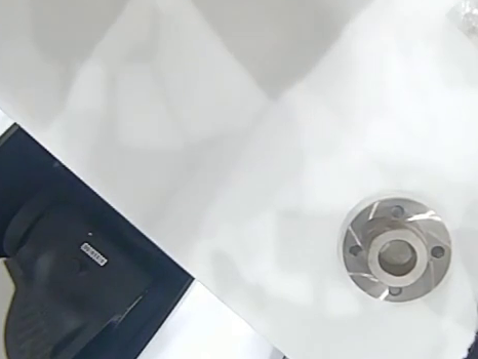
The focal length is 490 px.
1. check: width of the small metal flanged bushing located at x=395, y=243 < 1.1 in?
no
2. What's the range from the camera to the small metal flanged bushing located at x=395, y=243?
25.1 cm
